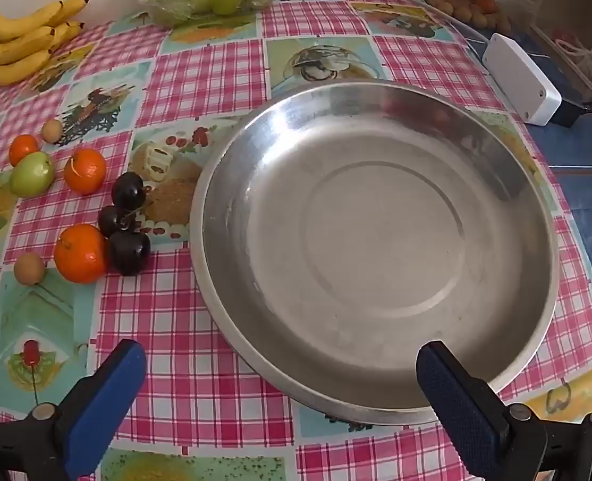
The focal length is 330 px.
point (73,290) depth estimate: 19.1 centimetres
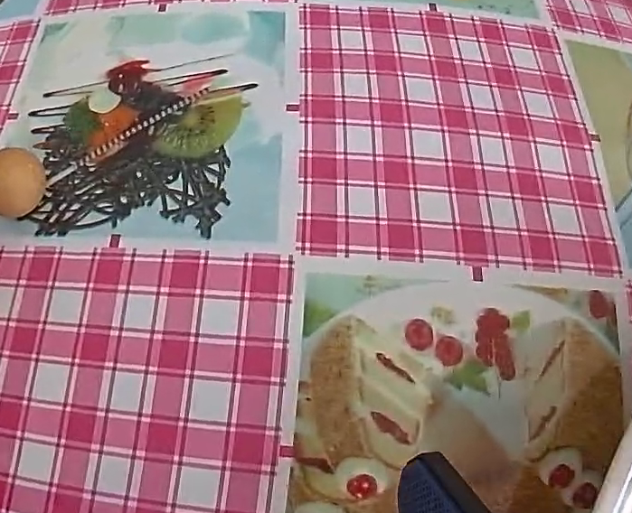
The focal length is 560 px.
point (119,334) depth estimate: 16.8 centimetres
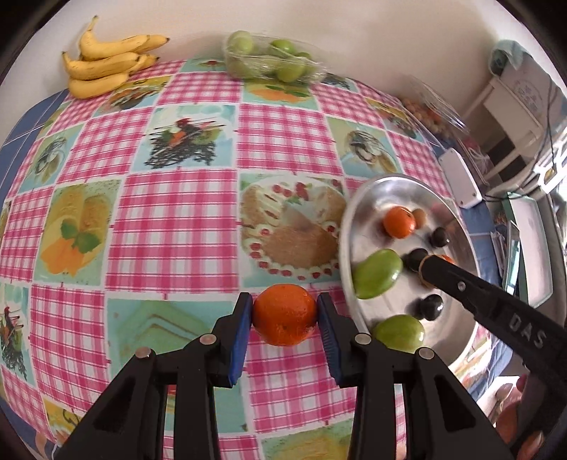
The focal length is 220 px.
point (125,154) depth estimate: 19.0 centimetres
